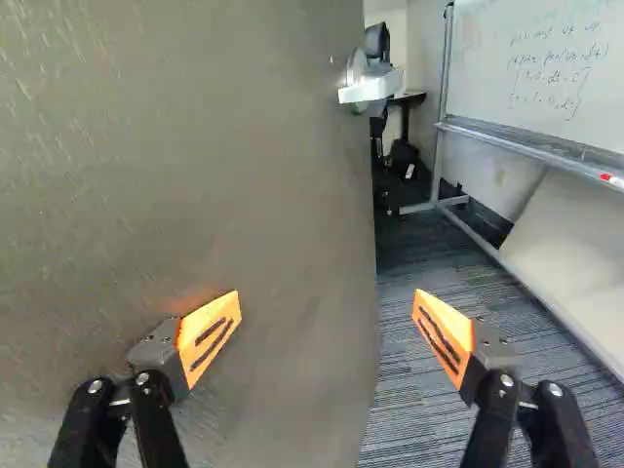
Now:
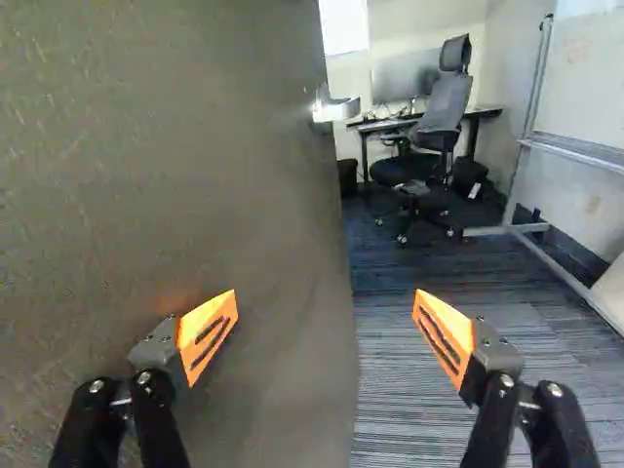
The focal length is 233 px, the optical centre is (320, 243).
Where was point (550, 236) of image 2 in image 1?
[470, 207]
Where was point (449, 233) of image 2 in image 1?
[389, 213]
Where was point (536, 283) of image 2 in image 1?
[459, 249]
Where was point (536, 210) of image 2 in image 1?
[459, 184]
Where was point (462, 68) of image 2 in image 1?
[383, 55]
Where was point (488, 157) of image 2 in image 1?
[419, 139]
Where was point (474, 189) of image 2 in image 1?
[409, 170]
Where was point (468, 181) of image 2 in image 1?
[404, 163]
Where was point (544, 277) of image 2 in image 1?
[465, 244]
